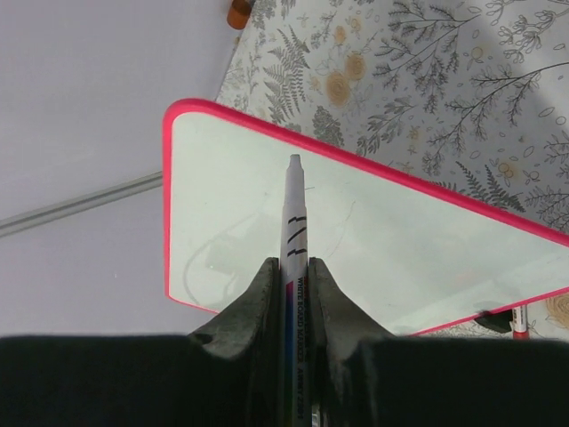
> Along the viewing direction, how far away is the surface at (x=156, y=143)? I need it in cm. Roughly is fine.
86 cm
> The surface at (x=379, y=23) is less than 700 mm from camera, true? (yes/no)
Yes
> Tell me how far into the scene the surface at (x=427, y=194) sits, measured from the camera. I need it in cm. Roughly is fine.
21 cm
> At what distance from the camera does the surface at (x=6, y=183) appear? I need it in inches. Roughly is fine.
28 in
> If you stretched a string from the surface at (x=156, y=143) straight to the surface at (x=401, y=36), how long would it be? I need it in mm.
640 mm
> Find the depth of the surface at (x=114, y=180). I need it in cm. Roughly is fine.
94 cm
